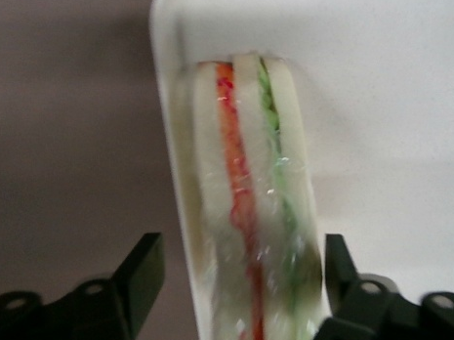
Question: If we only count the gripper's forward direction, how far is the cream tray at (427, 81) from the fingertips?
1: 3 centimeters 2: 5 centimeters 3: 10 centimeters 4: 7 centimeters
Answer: 2

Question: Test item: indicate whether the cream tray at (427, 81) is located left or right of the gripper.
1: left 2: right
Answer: 2

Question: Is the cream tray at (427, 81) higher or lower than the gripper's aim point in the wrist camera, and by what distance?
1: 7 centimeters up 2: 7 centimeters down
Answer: 1

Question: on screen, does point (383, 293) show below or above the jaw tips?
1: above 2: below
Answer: 2

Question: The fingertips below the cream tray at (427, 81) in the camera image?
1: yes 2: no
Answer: 1

